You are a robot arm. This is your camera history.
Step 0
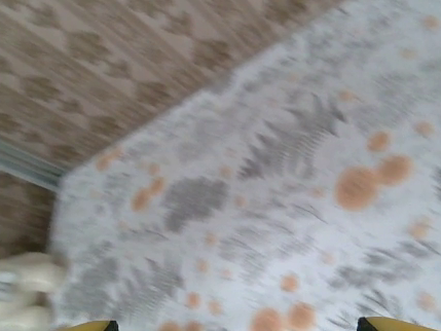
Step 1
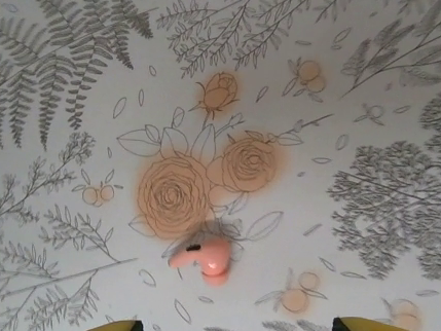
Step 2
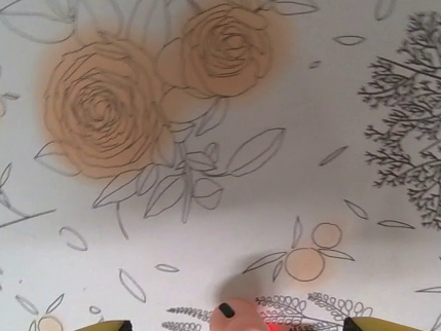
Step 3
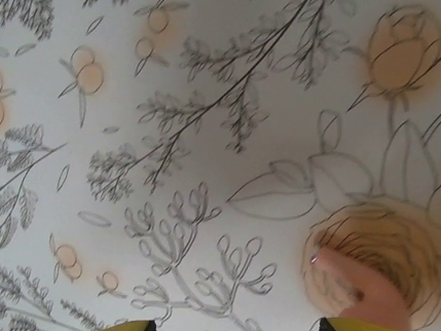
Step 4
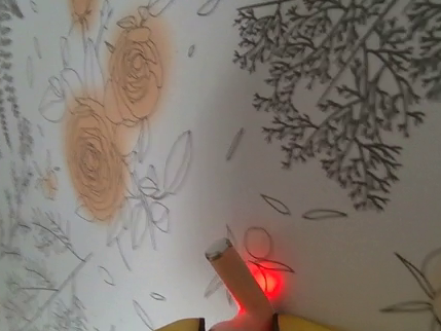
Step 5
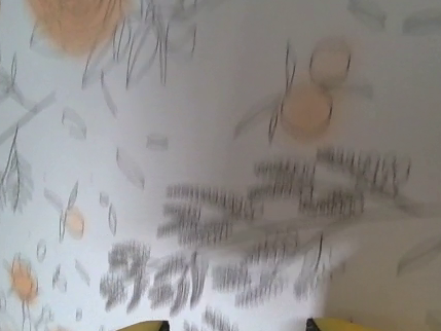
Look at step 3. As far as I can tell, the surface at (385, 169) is 9.9 centimeters from the camera.
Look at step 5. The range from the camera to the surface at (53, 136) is 13.3 centimeters.
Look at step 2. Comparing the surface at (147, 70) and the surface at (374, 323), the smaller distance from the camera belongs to the surface at (374, 323).
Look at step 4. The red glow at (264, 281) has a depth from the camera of 9.3 centimeters.
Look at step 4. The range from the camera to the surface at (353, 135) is 7.2 centimeters.
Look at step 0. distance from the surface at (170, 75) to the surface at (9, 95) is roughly 29.8 centimeters
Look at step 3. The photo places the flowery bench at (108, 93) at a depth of 13.0 centimeters.
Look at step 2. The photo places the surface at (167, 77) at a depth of 12.1 centimeters.
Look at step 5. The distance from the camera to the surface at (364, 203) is 8.5 centimeters.
